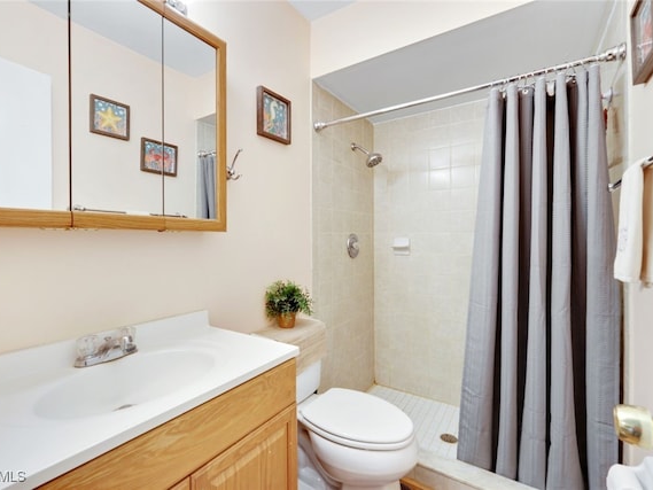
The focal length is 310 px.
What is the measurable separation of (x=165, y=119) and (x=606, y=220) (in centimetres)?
172

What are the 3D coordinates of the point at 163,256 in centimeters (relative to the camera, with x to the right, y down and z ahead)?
(-60, 4, 112)

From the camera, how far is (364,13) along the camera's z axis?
5.53ft

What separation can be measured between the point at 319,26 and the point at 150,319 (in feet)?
6.01

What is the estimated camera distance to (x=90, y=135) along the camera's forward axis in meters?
0.90

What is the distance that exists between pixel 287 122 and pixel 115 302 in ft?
3.89

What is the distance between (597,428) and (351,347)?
1314 millimetres

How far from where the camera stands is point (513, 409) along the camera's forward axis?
1430mm

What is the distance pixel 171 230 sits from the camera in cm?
107

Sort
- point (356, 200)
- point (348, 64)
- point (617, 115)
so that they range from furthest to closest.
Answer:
1. point (356, 200)
2. point (348, 64)
3. point (617, 115)

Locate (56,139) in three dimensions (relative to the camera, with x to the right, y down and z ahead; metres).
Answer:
(-0.75, -0.29, 0.83)

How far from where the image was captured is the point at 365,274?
2437mm

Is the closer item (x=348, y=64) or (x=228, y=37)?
(x=228, y=37)

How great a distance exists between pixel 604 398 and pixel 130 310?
5.93 feet

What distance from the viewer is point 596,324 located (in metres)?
1.27

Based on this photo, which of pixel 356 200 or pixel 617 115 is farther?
pixel 356 200

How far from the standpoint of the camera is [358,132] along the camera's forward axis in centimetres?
234

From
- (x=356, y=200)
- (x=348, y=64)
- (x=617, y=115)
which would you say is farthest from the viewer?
(x=356, y=200)

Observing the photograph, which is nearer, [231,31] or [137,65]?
[137,65]

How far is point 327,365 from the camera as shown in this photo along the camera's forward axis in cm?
195

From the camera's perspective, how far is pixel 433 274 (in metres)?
2.34

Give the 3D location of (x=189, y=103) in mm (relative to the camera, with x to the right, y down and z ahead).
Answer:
(-526, -541, 1168)

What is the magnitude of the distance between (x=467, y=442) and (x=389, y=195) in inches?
66.0
